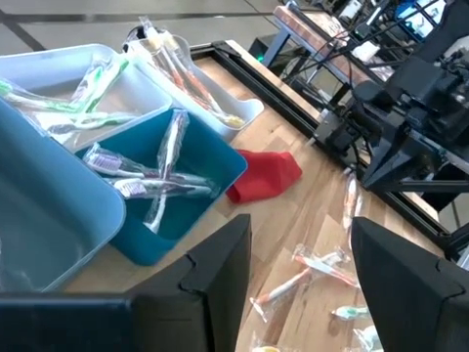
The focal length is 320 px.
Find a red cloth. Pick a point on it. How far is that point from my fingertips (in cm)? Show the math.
Where the fingertips would meet: pixel (301, 234), depth ≈ 11.0 cm
Red cloth: pixel (265, 176), depth ≈ 51.6 cm
Forward = object depth - fingertip depth = 51.6 - 11.0 = 40.6 cm
Right of the fingertips ≈ -2.1 cm
Down from the fingertips ≈ -2.3 cm
Total distance = √(forward² + right² + down²) = √(40.6² + (-2.1)² + (-2.3)²) = 40.7 cm
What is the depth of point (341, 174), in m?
0.716
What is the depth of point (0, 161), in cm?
28.8
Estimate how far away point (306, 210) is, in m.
0.547
